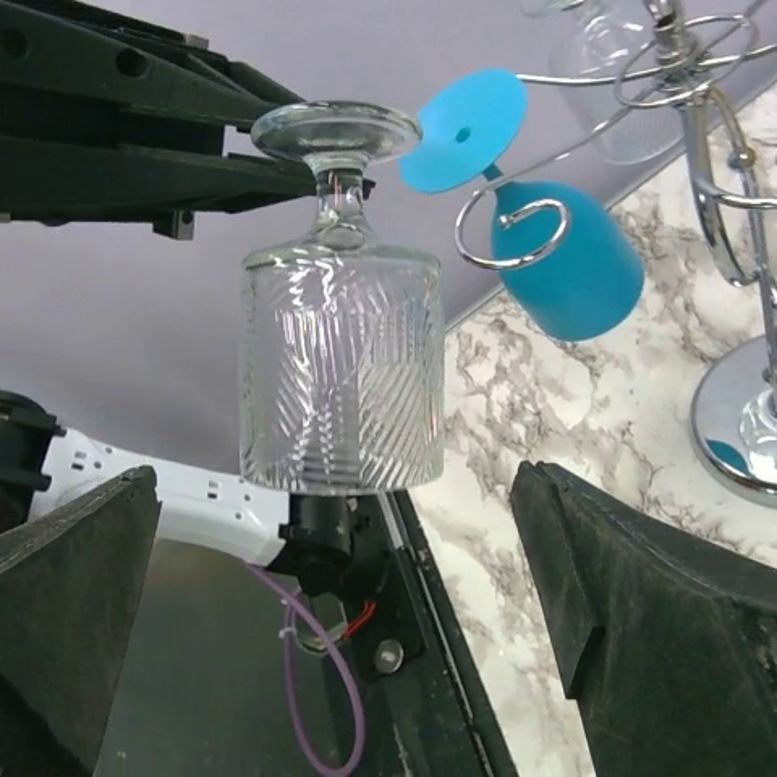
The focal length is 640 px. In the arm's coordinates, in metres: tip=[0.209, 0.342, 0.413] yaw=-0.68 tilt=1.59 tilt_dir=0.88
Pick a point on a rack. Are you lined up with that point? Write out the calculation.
Rack: at (774, 424)
Spot straight below the gripper: (724, 766)
Gap right in the picture ≈ 0.112 m
Gap up in the picture ≈ 0.203 m
Picture right, in the arm's axes = (cos(yaw), sin(yaw)) = (cos(-0.68), sin(-0.68)) = (0.778, -0.629)
Picture up, in the arm's axes = (-sin(yaw), cos(yaw)) = (0.629, 0.778)
Move = gap right * picture right + gap up * picture up = 0.112 * (0.778, -0.629) + 0.203 * (0.629, 0.778) = (0.215, 0.087) m
New position = tip + move = (0.209, 0.342) + (0.215, 0.087) = (0.424, 0.429) m
Length of the move = sqrt(0.215^2 + 0.087^2) = 0.232 m
Lined up (within 0.02 m)? 0.232 >= 0.02, so no
